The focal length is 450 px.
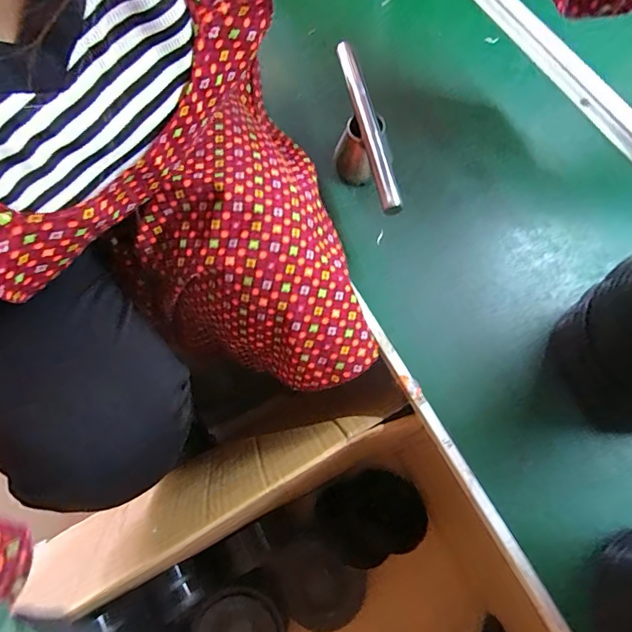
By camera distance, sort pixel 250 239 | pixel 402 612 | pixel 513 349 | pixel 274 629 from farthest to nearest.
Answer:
pixel 402 612 → pixel 274 629 → pixel 513 349 → pixel 250 239

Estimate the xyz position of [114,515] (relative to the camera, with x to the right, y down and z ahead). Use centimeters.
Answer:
(-24.7, 24.5, 55.5)

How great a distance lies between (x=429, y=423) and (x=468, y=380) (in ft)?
0.203

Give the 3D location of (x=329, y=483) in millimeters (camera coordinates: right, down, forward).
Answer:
(22, 260, 702)

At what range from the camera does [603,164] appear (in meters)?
0.481

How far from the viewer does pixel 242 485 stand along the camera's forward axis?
0.507 metres

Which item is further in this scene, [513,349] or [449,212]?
[449,212]

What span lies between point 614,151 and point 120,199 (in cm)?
49.3

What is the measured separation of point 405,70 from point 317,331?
378 mm

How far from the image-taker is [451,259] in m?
0.453

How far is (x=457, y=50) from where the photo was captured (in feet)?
1.833

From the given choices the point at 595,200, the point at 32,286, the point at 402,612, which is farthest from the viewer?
the point at 402,612

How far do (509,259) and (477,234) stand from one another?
0.137 ft

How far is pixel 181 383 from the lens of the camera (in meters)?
0.400

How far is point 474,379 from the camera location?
423mm

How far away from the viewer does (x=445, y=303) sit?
0.442m

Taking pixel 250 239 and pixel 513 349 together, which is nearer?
pixel 250 239

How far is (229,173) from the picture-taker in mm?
370

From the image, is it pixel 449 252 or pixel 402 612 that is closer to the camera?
pixel 449 252

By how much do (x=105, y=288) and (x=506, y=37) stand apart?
0.540m

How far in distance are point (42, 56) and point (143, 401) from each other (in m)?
0.256

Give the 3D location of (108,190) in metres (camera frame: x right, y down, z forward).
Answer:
(-0.129, -0.078, 0.281)

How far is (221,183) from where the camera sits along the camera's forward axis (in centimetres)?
36.4
